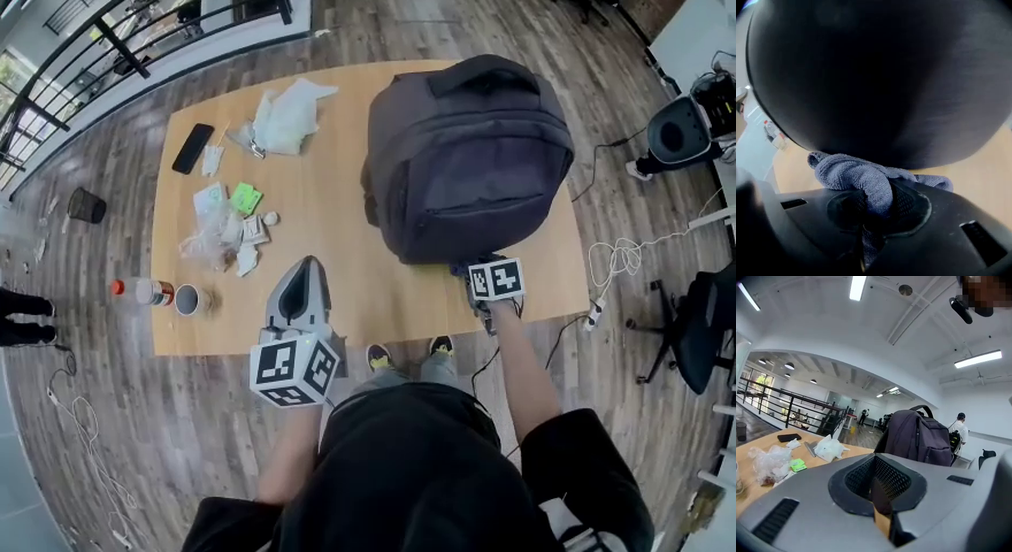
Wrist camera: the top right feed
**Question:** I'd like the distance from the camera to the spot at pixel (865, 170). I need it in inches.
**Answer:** 3.5in

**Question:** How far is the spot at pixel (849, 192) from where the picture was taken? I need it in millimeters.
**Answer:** 69mm

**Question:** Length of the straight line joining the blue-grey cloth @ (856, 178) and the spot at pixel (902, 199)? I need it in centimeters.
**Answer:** 5.4cm

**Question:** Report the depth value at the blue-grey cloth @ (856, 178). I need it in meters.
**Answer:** 0.085m

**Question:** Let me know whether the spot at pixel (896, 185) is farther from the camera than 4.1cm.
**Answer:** Yes

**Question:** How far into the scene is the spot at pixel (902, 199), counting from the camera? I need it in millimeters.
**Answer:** 70mm

